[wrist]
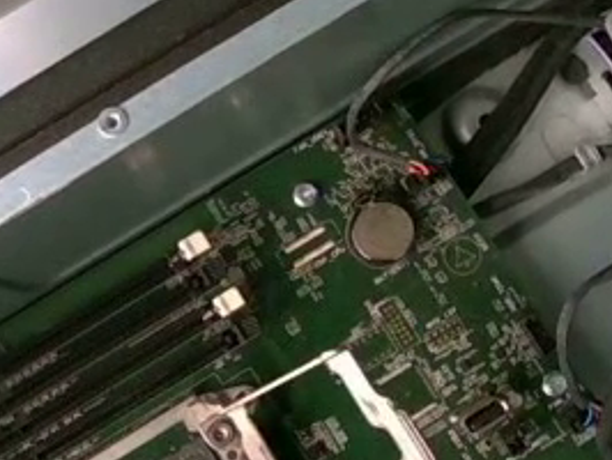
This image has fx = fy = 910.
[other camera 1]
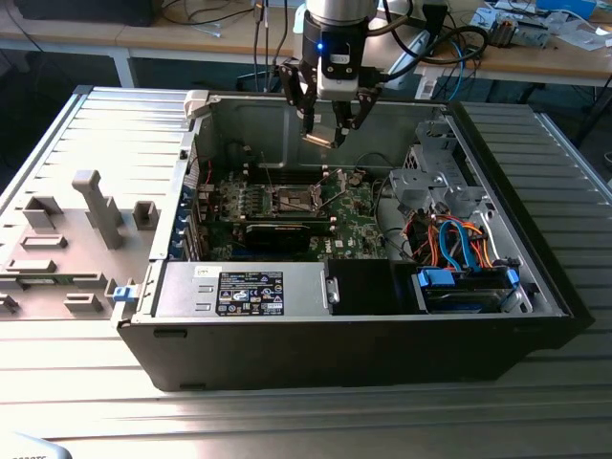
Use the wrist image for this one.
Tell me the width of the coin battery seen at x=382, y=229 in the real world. 2.1 centimetres
